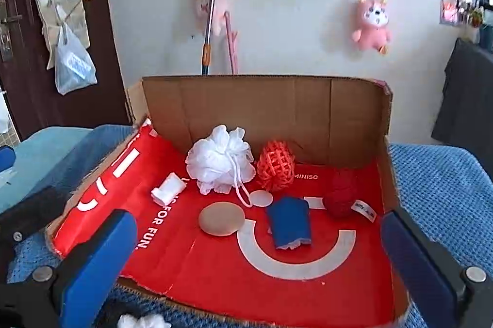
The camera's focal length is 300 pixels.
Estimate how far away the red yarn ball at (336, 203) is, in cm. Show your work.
Real size ≈ 3.7 cm
Edge pixels: (322, 203), (353, 203)
Size in pixels = 353 − 322 = 31 px
Depth = focal length × real size ÷ size in pixels = 300 × 3.7 ÷ 31 = 35.8 cm
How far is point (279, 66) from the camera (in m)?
1.44
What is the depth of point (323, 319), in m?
0.23
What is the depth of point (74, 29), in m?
1.22
